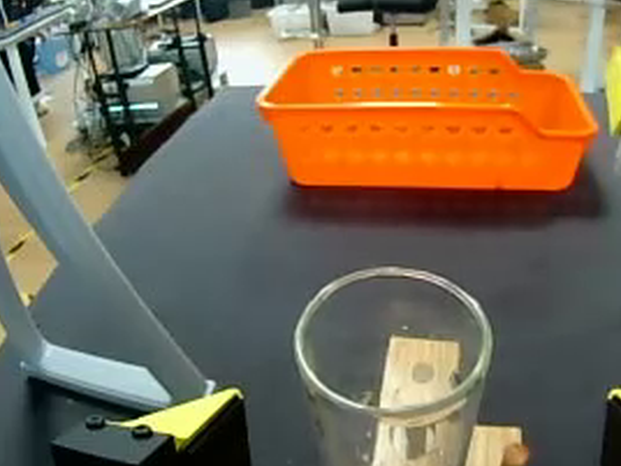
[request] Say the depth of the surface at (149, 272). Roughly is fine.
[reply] 40 cm.
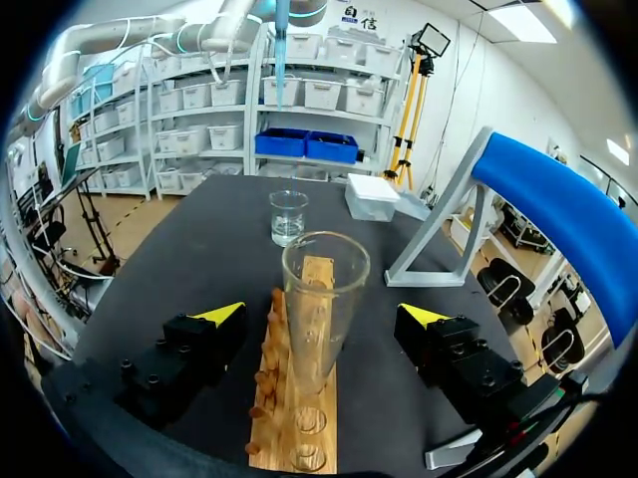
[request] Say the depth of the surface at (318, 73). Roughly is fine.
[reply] 158 cm.
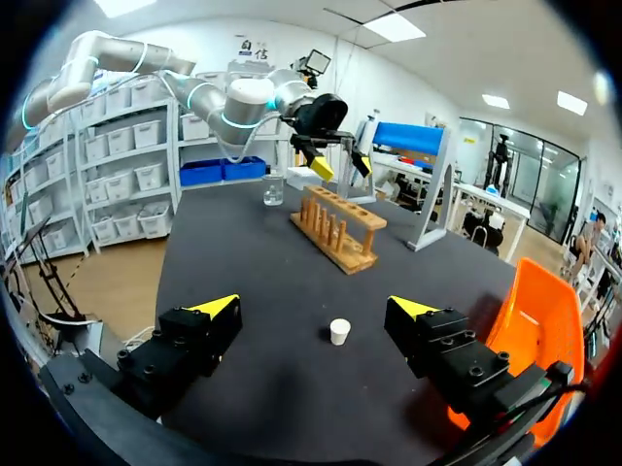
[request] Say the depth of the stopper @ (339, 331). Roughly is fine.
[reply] 19 cm.
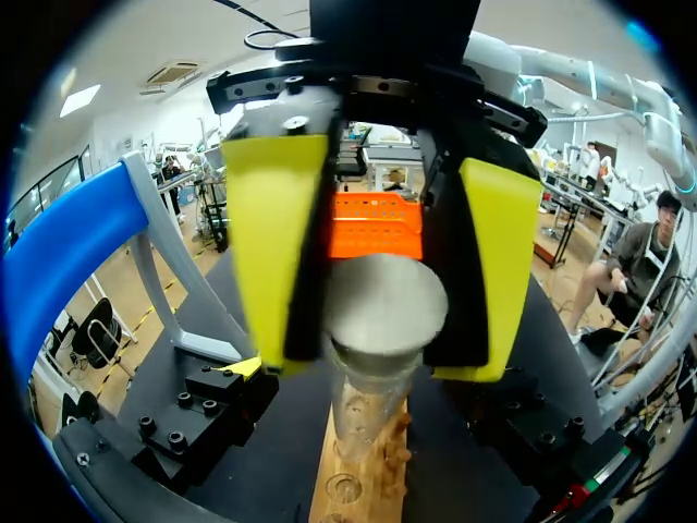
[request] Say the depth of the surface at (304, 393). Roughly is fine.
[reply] 23 cm.
